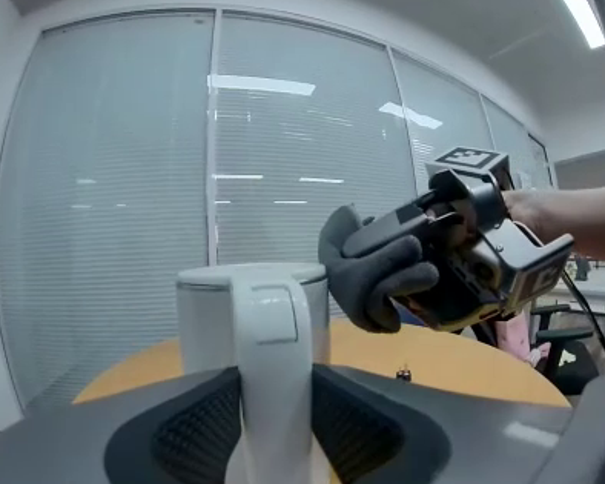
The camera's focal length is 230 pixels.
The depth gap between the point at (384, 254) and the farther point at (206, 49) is 76 centimeters.
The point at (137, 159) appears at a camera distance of 80 centimeters.
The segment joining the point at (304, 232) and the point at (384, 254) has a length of 86 centimeters.
